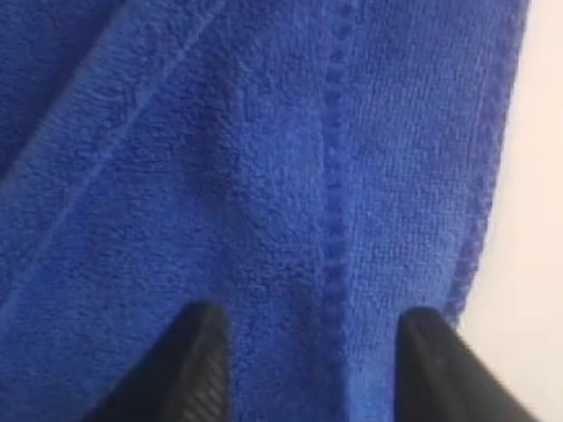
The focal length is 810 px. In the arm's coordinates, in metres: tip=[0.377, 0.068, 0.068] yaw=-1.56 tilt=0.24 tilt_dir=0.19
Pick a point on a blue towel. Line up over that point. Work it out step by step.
Blue towel: at (133, 56)
Spot straight below the gripper: (313, 276)
Gap right in the picture ≈ -0.034 m
Gap up in the picture ≈ 0.046 m
Picture right, in the arm's axes = (cos(yaw), sin(yaw)) = (cos(-1.56), sin(-1.56)) = (0.011, -1.000)
Picture up, in the arm's axes = (-sin(yaw), cos(yaw)) = (1.000, 0.011)
Move = gap right × picture right + gap up × picture up = -0.034 × (0.011, -1.000) + 0.046 × (1.000, 0.011) = (0.046, 0.035) m
Target = tip + move = (0.377, 0.068) + (0.046, 0.035) = (0.423, 0.103) m
Distance to move = √(0.046² + 0.035²) = 0.058 m
Lined up before the move (within 0.02 m)? 0.058 ≥ 0.02, so no
